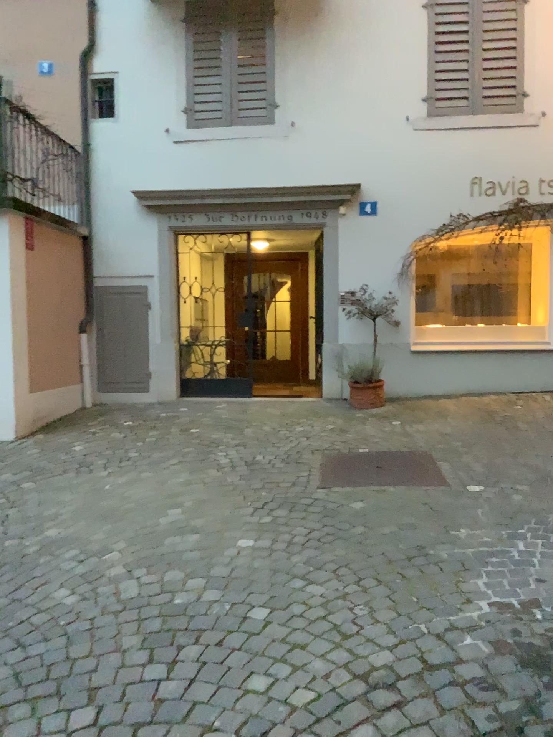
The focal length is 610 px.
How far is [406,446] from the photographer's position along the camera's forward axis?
15.6ft

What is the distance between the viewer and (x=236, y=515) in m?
3.62

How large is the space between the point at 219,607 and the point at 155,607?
0.28 m

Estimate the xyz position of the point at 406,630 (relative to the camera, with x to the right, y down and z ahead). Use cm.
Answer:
(48, 100, 227)

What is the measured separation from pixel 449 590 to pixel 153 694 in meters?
1.24

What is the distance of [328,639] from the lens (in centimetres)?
228

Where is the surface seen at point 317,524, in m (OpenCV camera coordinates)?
(0.23, 0.91, 3.41)

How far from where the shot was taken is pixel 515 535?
119 inches

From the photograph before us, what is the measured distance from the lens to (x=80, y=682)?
2.19 metres

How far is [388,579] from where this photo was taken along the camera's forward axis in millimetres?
2701

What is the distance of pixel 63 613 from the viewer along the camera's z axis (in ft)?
8.77

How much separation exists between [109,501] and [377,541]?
5.92 ft

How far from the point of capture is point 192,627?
8.06ft

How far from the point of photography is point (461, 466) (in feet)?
13.7

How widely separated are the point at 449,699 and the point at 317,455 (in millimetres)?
2867

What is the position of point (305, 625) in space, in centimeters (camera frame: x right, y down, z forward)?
(12, 103, 239)
